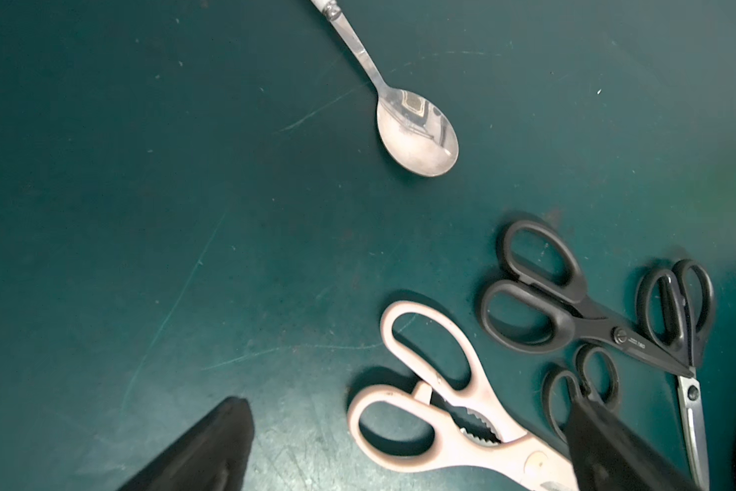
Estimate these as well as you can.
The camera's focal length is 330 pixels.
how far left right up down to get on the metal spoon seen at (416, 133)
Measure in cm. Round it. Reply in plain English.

0 cm to the right and 5 cm up should do it.

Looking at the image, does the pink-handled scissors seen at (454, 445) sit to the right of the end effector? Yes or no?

Yes.

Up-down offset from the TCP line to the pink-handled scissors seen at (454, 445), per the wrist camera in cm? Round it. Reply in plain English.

Nudge it 9 cm down.

